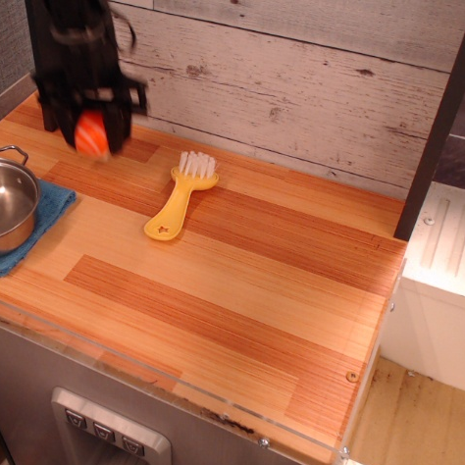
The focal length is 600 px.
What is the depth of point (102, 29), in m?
0.450
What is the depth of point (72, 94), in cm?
50.3
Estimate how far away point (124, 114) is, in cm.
48.9
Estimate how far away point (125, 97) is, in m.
0.484
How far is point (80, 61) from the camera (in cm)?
46.2
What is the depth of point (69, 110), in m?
0.510
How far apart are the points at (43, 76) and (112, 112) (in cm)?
6.6
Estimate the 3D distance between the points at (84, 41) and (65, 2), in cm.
3.0
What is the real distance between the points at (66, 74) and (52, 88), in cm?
2.8
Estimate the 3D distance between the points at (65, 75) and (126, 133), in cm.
7.7
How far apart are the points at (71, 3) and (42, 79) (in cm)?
8.0
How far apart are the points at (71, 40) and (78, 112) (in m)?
0.094
